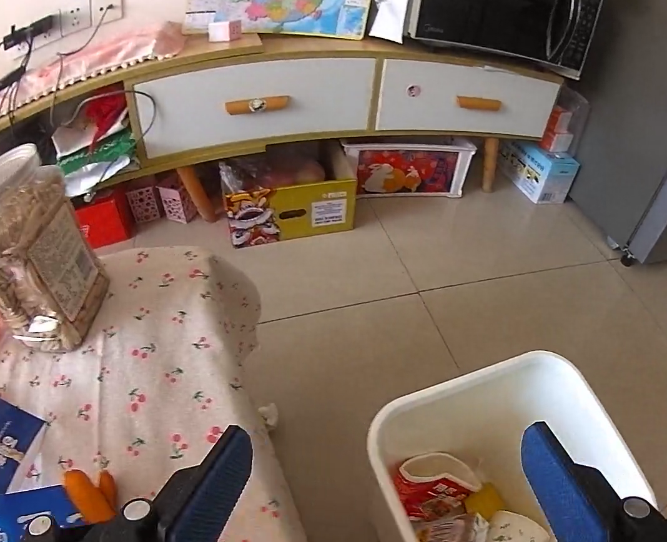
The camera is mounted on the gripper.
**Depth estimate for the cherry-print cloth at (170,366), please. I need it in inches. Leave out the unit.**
10.2

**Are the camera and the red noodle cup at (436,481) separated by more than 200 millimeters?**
yes

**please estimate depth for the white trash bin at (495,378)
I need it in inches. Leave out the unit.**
12.5

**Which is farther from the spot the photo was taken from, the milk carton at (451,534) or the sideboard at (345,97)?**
sideboard

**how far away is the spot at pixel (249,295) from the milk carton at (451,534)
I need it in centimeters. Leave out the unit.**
37.3

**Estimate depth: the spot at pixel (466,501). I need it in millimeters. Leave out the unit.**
422

